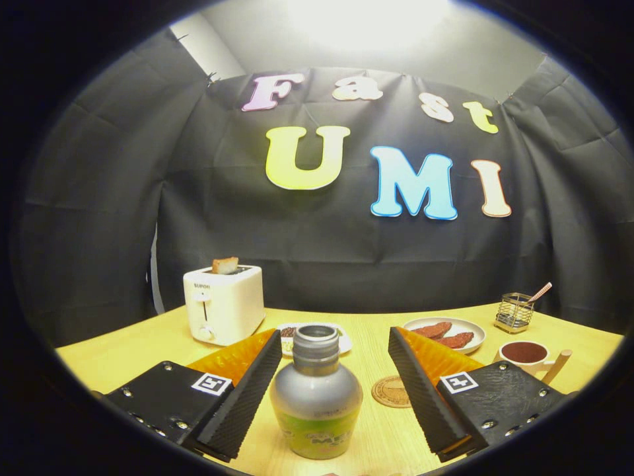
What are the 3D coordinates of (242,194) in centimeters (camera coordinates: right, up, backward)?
(-27.0, 18.0, -73.0)

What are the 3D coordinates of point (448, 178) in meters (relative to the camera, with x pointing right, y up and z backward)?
(0.482, 0.265, -0.676)

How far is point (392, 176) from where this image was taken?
693 mm

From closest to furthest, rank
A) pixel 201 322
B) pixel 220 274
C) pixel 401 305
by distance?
pixel 201 322 → pixel 220 274 → pixel 401 305

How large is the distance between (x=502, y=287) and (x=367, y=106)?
103.4 centimetres

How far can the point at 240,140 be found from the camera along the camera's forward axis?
2.464 ft

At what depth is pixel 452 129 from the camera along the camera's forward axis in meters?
0.69

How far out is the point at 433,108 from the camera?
70.3 cm

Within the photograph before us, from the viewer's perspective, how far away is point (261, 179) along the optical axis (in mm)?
728

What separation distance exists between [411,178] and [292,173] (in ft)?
1.37

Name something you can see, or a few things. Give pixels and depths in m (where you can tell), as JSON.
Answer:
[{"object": "bottle", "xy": [317, 400], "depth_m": 0.095}, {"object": "toaster", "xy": [222, 304], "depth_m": 0.349}, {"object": "coaster", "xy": [391, 391]}, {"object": "tabletop", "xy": [125, 357]}]

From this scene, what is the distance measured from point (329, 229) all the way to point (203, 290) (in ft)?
1.49

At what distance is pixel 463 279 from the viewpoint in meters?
0.64

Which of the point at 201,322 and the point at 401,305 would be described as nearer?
the point at 201,322

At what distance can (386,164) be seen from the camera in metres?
0.70

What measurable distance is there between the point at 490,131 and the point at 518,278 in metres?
0.82

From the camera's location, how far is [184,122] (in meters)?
0.79

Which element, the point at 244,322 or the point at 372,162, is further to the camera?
the point at 372,162
